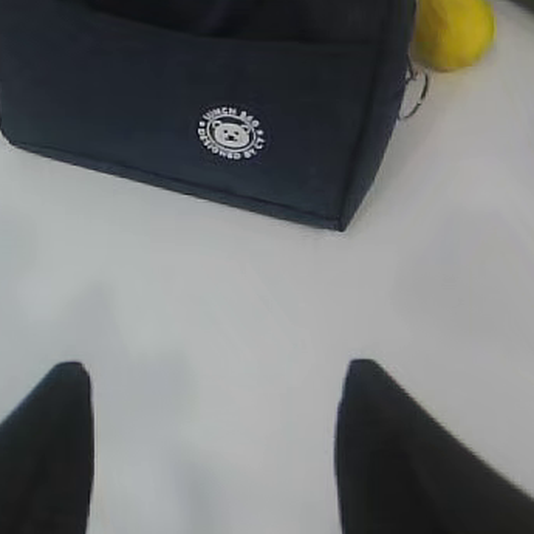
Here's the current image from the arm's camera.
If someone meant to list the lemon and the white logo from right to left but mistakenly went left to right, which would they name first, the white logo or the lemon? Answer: The white logo.
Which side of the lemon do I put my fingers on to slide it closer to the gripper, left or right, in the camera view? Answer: Right.
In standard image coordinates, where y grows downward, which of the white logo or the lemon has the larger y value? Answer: The white logo.
